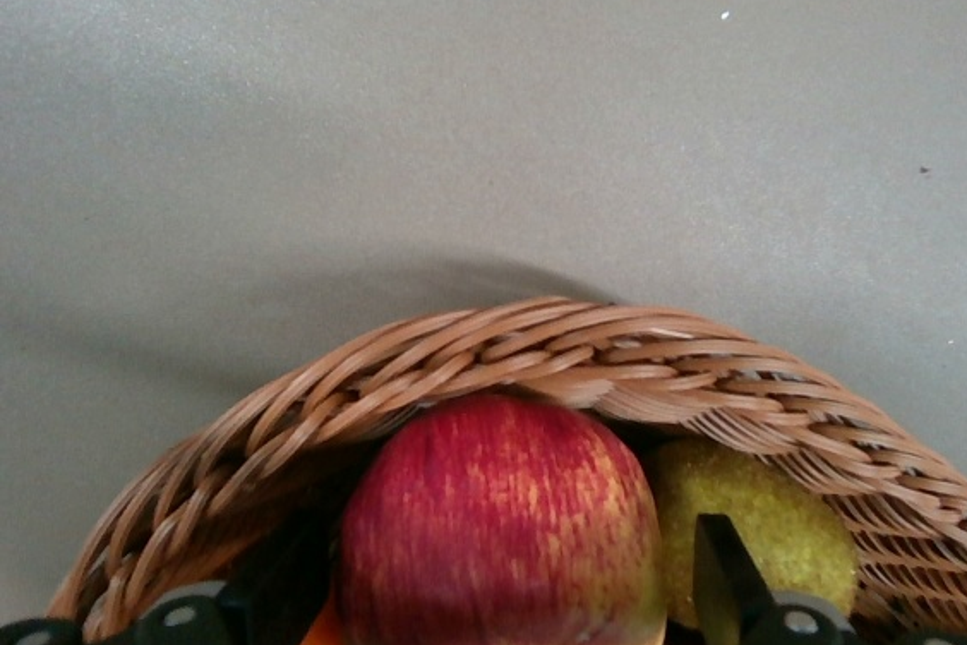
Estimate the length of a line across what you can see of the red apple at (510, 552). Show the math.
True span: about 6.6 cm
Edges: (336, 552), (660, 552)
Span in pixels = 660 - 336 = 324 px
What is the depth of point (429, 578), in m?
0.121
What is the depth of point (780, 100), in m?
0.205
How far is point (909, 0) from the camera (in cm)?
20.4
